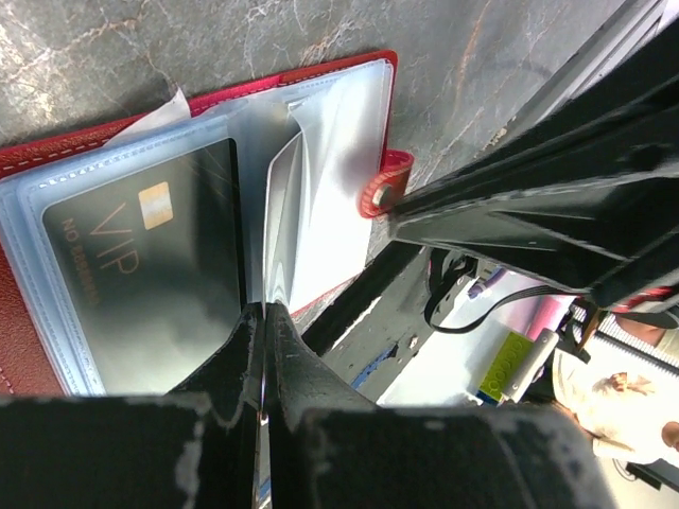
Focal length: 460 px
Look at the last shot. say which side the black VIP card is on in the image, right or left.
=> left
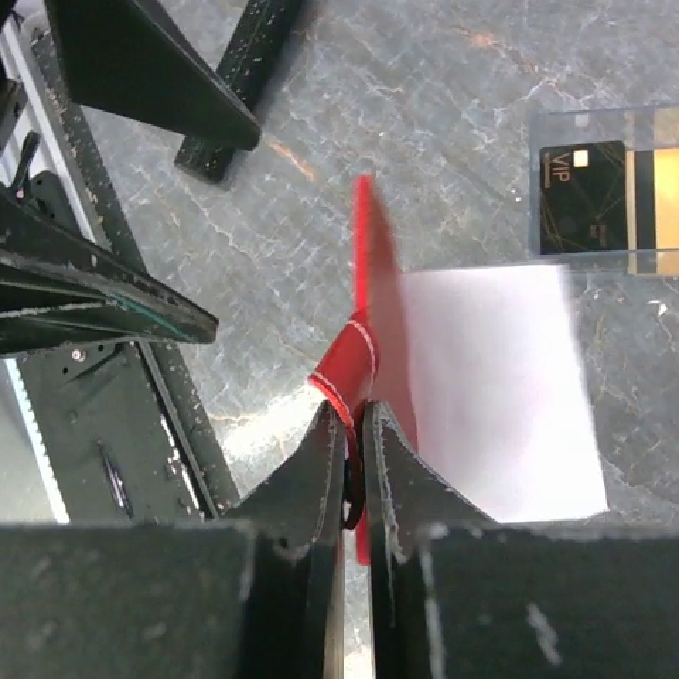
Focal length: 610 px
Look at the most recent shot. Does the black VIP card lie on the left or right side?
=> right
